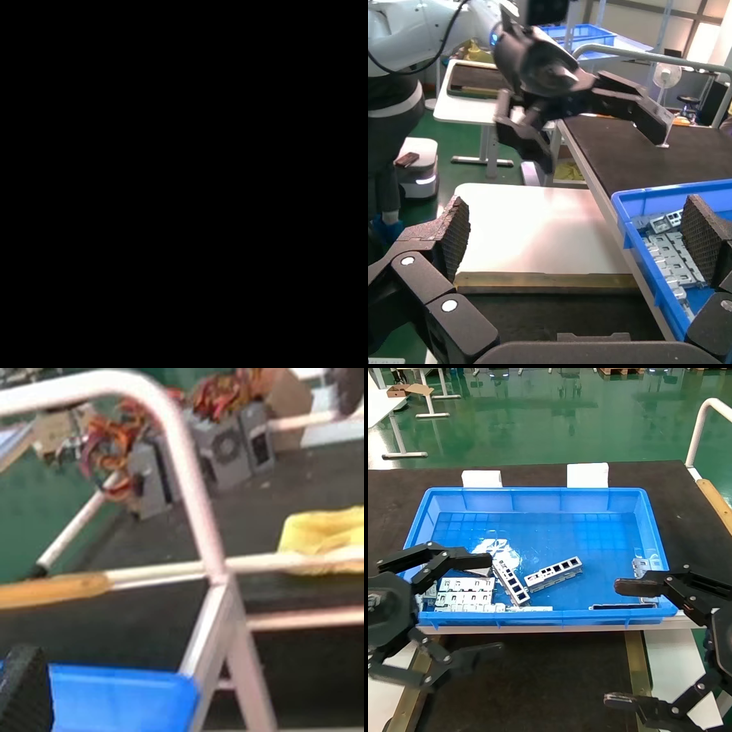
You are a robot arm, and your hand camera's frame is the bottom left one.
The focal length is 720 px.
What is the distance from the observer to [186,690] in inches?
21.87

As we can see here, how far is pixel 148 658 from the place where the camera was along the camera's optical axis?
2.613ft

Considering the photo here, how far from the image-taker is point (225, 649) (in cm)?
81.4

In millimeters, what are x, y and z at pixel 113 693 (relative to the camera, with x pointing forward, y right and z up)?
(570, -54, -116)

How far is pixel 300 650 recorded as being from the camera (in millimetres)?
1787

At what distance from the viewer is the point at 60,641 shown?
87.0 centimetres

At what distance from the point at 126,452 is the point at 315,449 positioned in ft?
1.75

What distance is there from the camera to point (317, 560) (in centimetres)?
115.1

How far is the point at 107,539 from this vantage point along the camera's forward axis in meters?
1.76

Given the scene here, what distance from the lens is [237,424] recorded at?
75.18 inches

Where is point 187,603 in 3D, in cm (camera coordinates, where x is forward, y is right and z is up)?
(87.4, 0.9, -6.7)

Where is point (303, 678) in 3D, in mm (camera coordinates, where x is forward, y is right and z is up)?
(1771, 311, -327)

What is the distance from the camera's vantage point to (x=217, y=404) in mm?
1890
